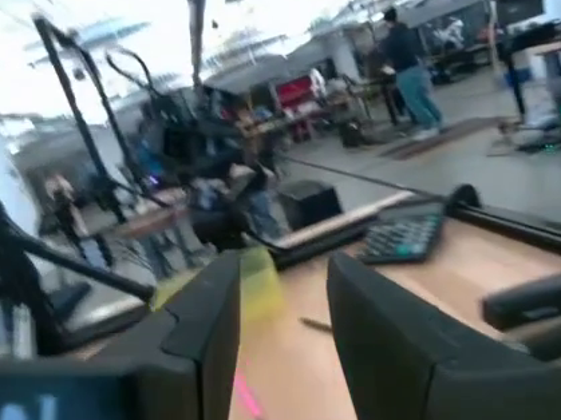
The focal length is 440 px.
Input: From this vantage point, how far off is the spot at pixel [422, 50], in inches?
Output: ~219 in
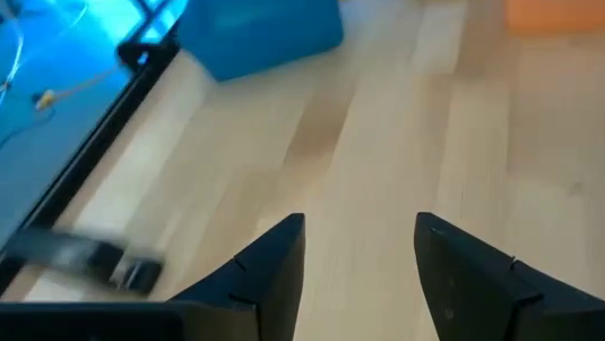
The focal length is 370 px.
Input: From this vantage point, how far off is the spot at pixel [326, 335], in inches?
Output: ~10 in
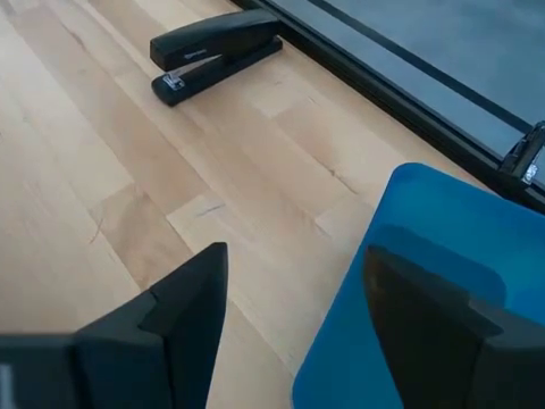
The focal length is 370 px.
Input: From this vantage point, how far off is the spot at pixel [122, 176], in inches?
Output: ~12 in
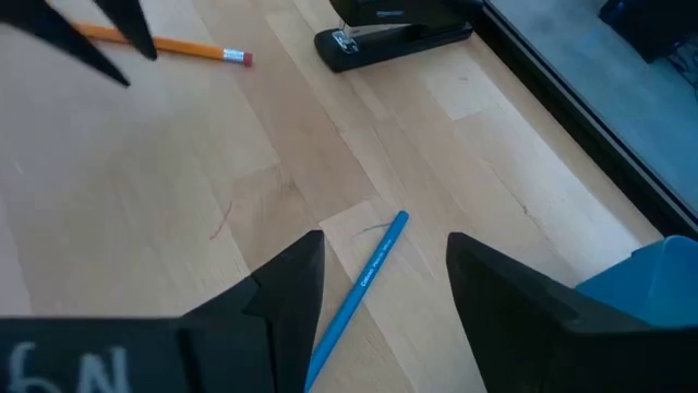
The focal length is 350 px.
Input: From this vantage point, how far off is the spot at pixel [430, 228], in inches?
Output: ~9 in
